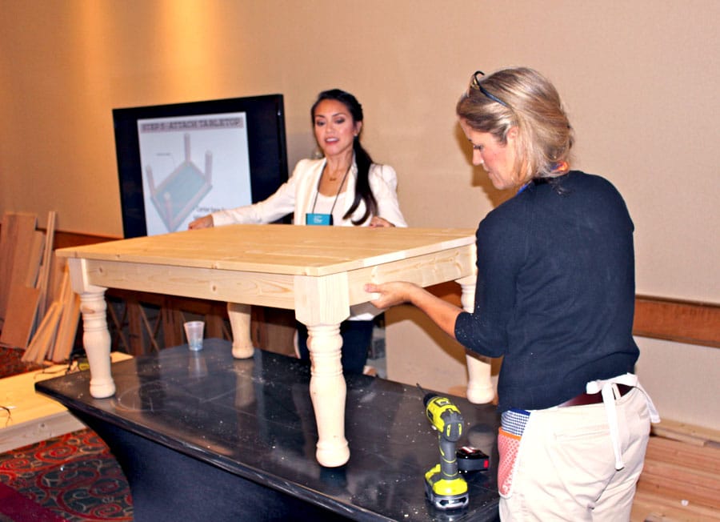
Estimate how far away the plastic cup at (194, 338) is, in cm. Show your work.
Opposite edges: (194, 320), (194, 351)
Actual size ≈ 12.9 cm
Size in pixels = 351 - 320 = 31 px
Focal length ≈ 740 px
Distance = focal length · actual size / size in pixels = 740 · 12.9 / 31 = 307.9 cm
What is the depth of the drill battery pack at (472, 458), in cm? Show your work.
Opposite edges: (456, 459), (489, 459)
Actual size ≈ 7.9 cm
Size in pixels = 489 - 456 = 33 px
Distance = focal length · actual size / size in pixels = 740 · 7.9 / 33 = 177.2 cm
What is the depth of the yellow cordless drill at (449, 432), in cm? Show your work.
Opposite edges: (439, 395), (448, 509)
Actual size ≈ 24.9 cm
Size in pixels = √((448 - 439)² + (509 - 395)²) = 114 px
Distance = focal length · actual size / size in pixels = 740 · 24.9 / 114 = 161.6 cm
